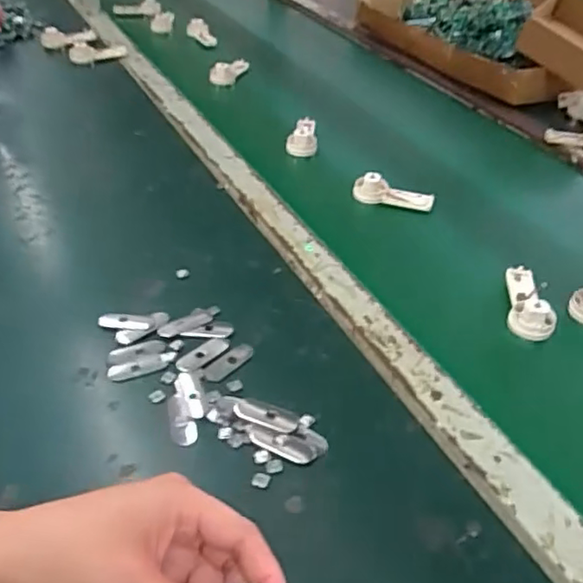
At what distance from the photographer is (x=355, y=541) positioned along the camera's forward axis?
40.3 centimetres

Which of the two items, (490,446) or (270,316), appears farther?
(270,316)

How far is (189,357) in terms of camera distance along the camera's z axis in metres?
0.526

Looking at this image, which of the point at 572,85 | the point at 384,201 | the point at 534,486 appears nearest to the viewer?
the point at 534,486

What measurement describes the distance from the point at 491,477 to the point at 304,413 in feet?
0.476

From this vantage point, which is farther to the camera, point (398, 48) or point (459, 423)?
point (398, 48)

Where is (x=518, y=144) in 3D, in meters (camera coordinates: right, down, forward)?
(0.316, -0.204, 0.852)

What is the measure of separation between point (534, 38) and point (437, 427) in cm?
68.0

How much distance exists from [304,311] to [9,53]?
814 millimetres

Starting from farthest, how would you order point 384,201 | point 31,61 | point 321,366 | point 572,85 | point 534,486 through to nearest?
point 31,61 → point 572,85 → point 384,201 → point 321,366 → point 534,486

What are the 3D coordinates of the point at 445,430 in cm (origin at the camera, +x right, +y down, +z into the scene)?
(11.9, 10.7, 47.3)

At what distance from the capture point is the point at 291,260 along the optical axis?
2.074 ft

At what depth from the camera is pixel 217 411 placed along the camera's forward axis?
0.480 metres

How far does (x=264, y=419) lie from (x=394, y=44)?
845mm

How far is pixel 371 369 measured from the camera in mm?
522

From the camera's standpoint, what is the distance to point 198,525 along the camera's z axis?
0.277 metres

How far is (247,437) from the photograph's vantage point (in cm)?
46.6

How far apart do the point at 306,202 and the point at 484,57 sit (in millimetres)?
447

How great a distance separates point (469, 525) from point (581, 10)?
877 millimetres

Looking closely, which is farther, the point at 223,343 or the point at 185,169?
the point at 185,169

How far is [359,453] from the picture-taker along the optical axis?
45.7 cm

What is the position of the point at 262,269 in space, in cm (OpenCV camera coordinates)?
(-2.9, -2.2, 61.8)

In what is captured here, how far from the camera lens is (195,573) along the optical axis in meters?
0.289
